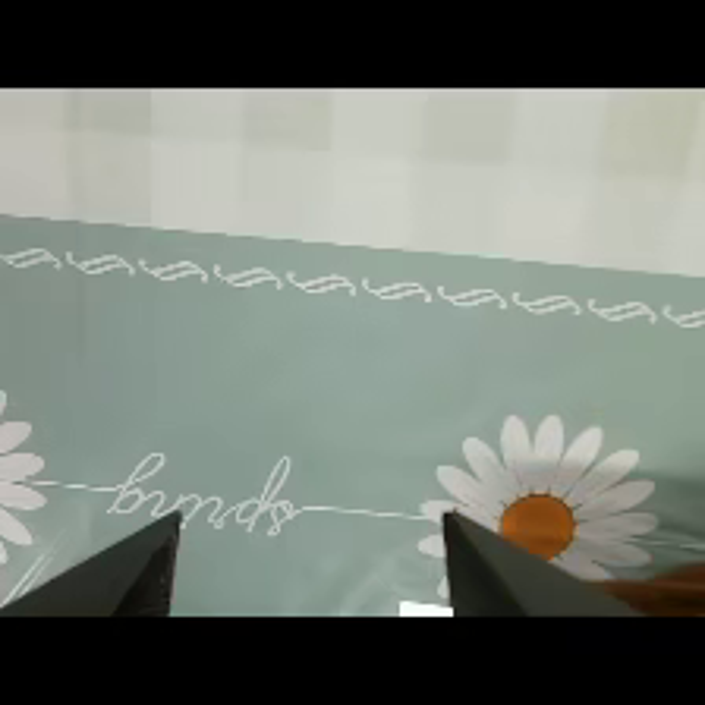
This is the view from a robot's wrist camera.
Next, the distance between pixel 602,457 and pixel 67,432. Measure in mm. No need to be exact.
roughly 270 mm
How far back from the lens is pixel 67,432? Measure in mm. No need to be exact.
It's about 371 mm away.
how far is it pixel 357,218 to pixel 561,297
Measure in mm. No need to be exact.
It's about 103 mm.
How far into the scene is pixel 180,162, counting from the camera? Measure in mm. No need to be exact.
About 330 mm from the camera.
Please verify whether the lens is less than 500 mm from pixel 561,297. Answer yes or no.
Yes
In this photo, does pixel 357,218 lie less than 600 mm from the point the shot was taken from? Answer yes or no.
Yes
